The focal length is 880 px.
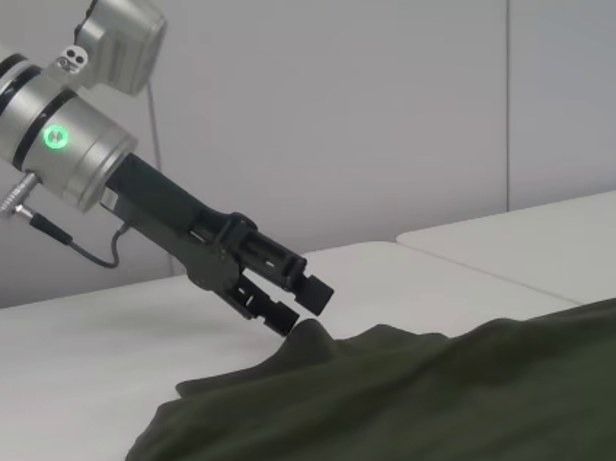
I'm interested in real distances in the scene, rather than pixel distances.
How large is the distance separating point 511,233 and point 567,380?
39.4 centimetres

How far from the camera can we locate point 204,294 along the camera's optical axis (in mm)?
761

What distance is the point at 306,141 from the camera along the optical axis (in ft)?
3.007

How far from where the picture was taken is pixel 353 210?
954mm

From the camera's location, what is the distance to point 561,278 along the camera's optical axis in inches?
28.64

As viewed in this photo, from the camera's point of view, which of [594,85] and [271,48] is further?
[594,85]

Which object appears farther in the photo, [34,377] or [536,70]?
[536,70]

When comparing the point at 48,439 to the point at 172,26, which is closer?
the point at 48,439

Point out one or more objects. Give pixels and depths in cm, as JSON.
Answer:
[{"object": "pale wall", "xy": [468, 74], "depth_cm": 97.6}]

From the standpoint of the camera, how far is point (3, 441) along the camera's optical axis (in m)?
0.501

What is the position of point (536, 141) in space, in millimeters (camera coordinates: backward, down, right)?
(-1032, -105, 269)

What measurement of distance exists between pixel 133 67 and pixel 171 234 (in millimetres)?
117

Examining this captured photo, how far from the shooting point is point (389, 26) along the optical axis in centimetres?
92.7

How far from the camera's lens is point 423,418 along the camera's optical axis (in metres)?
0.466

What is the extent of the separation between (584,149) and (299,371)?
660mm

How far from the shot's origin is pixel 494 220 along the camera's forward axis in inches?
37.86

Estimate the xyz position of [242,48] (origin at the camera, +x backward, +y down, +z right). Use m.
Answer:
(-0.873, -0.177, -0.063)

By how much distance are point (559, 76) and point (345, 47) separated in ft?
0.910
